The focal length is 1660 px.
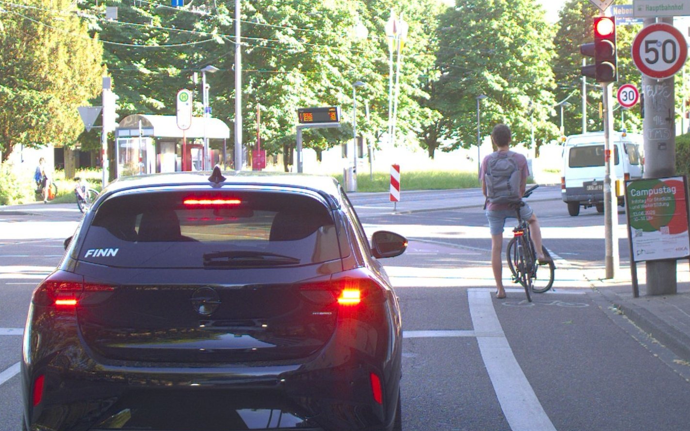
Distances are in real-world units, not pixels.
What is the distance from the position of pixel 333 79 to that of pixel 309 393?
72786 mm

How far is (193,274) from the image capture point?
697cm

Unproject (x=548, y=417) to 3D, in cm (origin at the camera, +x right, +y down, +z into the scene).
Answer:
(121, 119, 986)

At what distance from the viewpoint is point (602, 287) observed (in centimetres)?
1985

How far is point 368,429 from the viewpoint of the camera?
7.07 metres

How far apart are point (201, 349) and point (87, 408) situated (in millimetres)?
567

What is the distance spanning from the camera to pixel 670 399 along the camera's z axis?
1065cm

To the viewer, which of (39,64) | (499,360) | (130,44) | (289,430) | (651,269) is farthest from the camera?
(130,44)

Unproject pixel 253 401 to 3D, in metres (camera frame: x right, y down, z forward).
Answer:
(-0.38, 0.77, 6.91)

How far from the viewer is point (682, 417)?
9.83 meters

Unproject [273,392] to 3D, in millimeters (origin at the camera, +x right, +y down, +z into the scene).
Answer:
(-297, 731, 6897)

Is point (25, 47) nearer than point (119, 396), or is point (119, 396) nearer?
point (119, 396)

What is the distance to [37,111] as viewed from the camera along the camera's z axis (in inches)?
2496

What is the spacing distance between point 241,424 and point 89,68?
189 ft

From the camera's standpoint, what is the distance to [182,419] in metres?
6.89

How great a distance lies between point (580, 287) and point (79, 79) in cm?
4543

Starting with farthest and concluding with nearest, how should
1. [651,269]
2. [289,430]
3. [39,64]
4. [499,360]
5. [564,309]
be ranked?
[39,64]
[651,269]
[564,309]
[499,360]
[289,430]

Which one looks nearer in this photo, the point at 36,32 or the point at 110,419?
the point at 110,419

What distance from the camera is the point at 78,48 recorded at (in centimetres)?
6241

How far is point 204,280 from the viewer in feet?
23.2

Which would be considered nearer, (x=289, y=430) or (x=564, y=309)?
(x=289, y=430)

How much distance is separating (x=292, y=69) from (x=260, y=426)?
227 ft

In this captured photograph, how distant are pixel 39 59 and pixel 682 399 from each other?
5553cm
